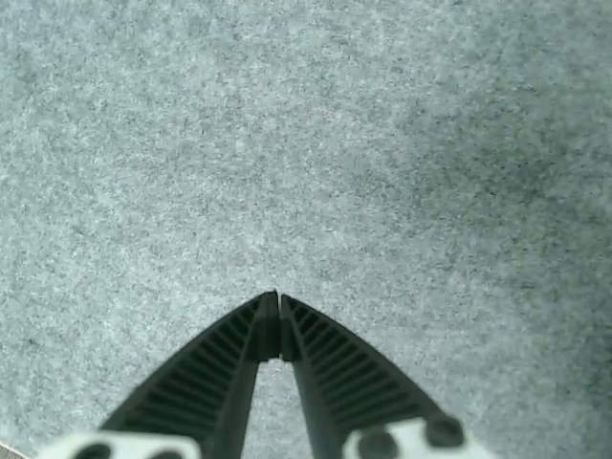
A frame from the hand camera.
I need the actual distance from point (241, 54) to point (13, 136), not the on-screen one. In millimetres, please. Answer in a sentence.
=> The Euclidean distance from point (241, 54) to point (13, 136) measures 152 mm.
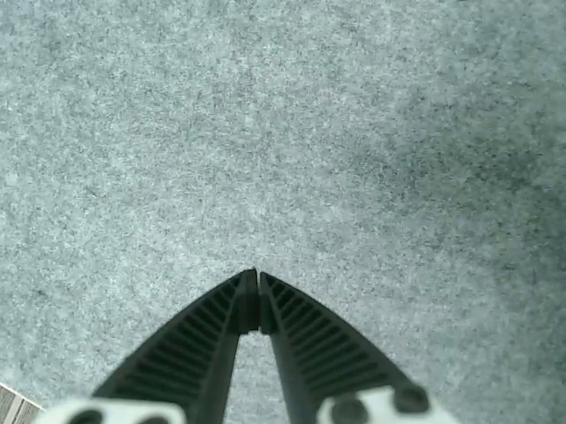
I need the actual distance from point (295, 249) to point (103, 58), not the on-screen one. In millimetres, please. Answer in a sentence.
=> The Euclidean distance from point (295, 249) to point (103, 58) measures 174 mm.
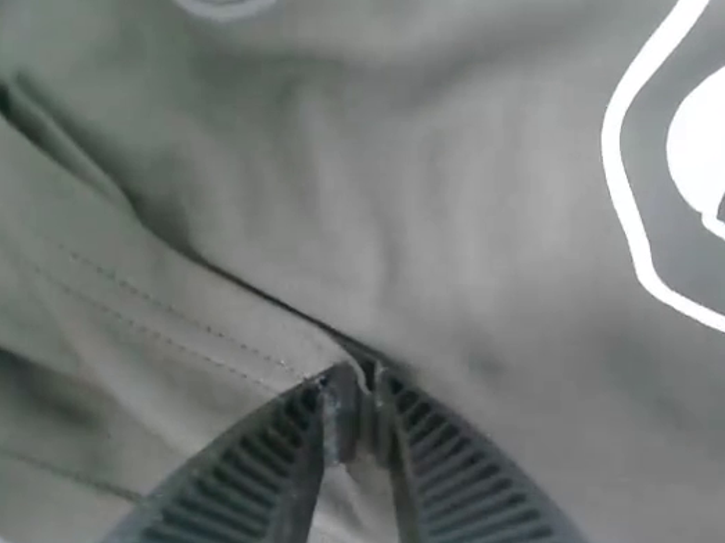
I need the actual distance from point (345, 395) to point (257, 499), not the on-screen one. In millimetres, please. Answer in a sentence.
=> The Euclidean distance from point (345, 395) to point (257, 499) measures 39 mm.
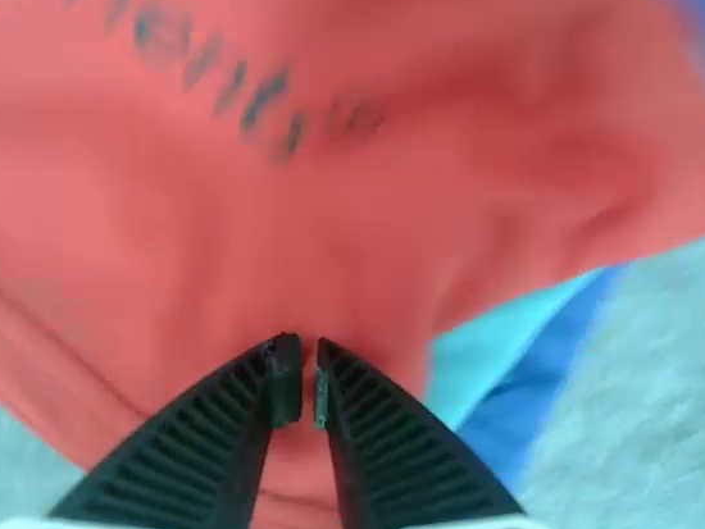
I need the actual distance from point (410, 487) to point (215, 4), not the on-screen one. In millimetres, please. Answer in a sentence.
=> The Euclidean distance from point (410, 487) to point (215, 4) measures 119 mm.
